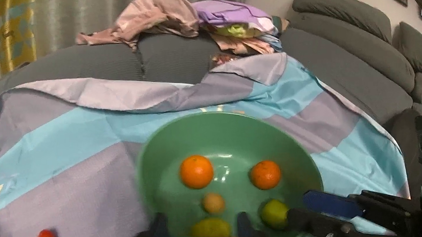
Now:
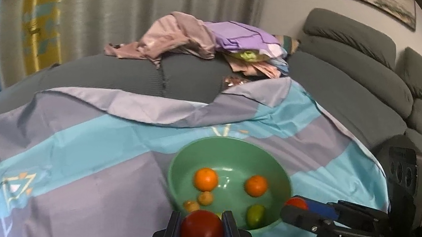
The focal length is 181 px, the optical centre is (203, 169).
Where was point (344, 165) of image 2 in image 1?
[356, 144]
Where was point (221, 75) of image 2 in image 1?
[207, 53]
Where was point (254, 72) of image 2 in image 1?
[245, 50]
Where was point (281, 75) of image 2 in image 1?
[275, 51]
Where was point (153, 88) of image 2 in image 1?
[130, 74]
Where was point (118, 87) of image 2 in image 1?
[89, 75]
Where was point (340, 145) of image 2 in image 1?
[348, 123]
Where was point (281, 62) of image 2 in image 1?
[274, 39]
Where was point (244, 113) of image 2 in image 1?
[238, 92]
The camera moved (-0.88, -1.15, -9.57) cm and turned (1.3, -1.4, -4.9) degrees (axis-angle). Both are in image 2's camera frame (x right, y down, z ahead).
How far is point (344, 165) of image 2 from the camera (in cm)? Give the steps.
Same point in image 1: (356, 144)
Lens distortion: too large to triangulate
Depth ≈ 48.4 cm
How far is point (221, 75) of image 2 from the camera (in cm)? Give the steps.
Same point in image 1: (207, 53)
Lens distortion: too large to triangulate
Depth ≈ 60.6 cm
